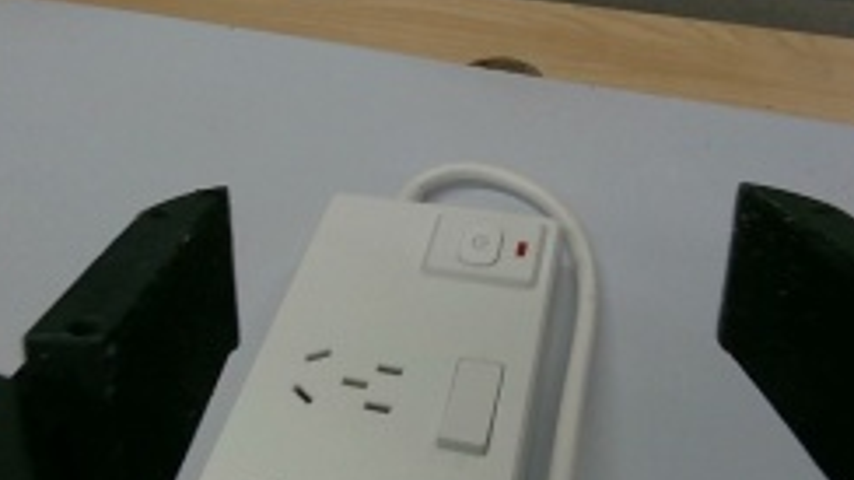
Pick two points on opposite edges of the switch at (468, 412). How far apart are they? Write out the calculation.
True size ≈ 2.6 cm
Endpoints: (461, 449), (478, 363)
Apparent size = √((478 - 461)² + (449 - 363)²) = 88 px
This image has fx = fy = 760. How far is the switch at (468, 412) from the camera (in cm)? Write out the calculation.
Distance = focal length × true size / apparent size = 760 × 2.6 / 88 = 22.5 cm
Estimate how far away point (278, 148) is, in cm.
34.7
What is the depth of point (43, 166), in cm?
35.5
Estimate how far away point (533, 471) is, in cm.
22.7
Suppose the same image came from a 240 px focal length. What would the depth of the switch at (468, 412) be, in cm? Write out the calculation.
Distance = focal length × true size / apparent size = 240 × 2.6 / 88 = 7.1 cm
